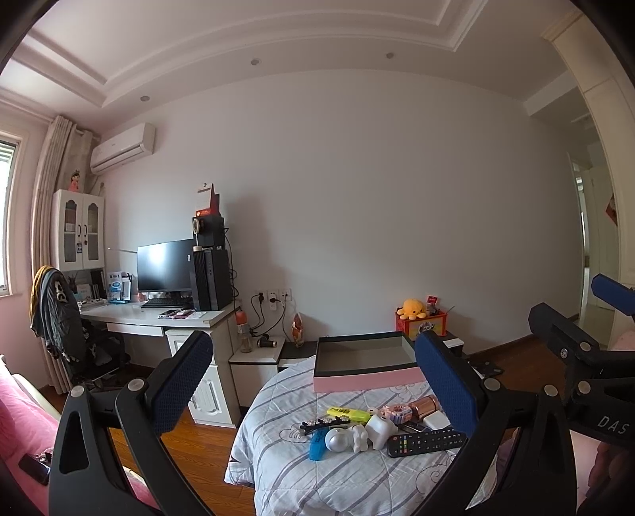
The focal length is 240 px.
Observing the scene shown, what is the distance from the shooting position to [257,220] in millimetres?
1673

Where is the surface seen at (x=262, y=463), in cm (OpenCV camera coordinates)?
(-8.6, 35.6, 31.7)

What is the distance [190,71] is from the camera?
1.33 m

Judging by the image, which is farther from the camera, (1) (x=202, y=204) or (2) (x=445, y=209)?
(2) (x=445, y=209)

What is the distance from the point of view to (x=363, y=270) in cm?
165.8

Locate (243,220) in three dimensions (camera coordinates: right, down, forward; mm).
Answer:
(-481, -291, 1676)

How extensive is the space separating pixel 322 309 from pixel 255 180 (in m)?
1.03

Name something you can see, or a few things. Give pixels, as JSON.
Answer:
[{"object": "jacket", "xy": [55, 309]}]

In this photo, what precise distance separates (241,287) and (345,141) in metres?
1.31

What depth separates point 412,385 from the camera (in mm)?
499

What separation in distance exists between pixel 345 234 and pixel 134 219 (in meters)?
1.79

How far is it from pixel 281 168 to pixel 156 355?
191.0 centimetres

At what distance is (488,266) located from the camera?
162.7 centimetres

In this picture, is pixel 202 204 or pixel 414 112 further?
pixel 414 112

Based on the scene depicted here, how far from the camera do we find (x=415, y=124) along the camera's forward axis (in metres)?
1.62

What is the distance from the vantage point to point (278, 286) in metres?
1.68

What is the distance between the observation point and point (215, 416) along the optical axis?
1179 millimetres

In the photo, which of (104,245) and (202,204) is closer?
(202,204)
